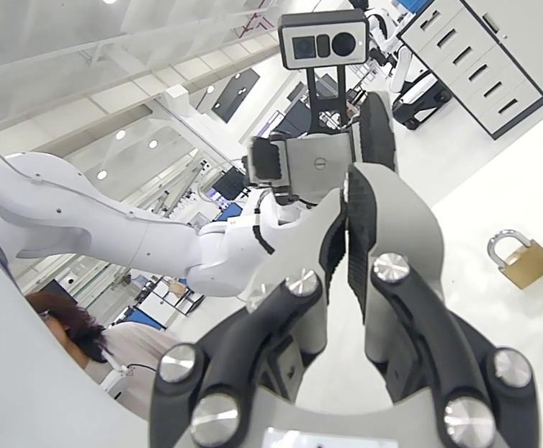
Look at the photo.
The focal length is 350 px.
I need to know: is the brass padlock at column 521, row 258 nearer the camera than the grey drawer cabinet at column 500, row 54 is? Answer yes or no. Yes.
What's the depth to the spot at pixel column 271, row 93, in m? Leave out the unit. 5.429
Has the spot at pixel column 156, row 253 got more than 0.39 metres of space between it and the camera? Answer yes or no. Yes.
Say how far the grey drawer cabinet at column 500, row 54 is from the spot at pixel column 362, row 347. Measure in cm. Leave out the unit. 181.3
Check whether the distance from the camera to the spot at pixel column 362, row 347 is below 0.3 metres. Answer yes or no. No.
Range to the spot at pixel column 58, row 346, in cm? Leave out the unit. 43.9
